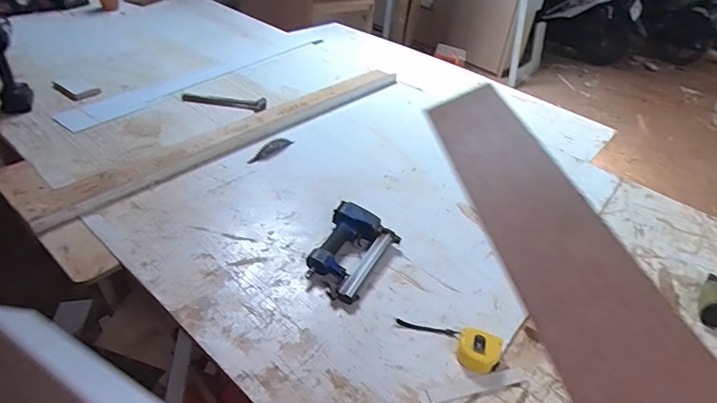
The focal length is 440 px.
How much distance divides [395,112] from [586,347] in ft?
4.375

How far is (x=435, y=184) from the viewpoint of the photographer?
1.247m

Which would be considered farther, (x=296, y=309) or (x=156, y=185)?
(x=156, y=185)

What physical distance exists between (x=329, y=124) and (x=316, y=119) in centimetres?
5.2

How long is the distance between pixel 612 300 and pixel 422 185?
2.973 feet

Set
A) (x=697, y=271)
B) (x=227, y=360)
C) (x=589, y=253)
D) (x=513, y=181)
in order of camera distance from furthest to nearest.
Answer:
(x=697, y=271) > (x=227, y=360) > (x=513, y=181) > (x=589, y=253)

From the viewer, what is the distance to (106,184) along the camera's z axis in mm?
1167

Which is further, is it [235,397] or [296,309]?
[235,397]

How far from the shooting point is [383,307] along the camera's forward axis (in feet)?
2.925

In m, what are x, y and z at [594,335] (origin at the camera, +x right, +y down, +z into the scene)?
(0.175, 0.100, 0.325)

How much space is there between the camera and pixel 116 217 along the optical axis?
1.072m

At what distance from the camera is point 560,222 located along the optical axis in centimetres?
41.0

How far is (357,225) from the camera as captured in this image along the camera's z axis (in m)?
1.008

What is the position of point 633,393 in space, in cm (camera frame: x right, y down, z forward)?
(18.3, 12.8, 29.1)

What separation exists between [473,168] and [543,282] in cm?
18.0

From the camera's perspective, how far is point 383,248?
3.266 feet

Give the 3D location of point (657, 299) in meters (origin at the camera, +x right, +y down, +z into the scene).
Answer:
(0.219, 0.072, 0.320)

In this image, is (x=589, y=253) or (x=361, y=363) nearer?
(x=589, y=253)

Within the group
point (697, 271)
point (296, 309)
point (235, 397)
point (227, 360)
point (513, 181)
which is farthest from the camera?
point (235, 397)

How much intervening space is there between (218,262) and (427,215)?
52.7cm

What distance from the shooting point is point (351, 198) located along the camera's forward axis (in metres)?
1.124

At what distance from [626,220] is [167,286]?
117.9cm

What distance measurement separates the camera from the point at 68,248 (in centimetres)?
101.7
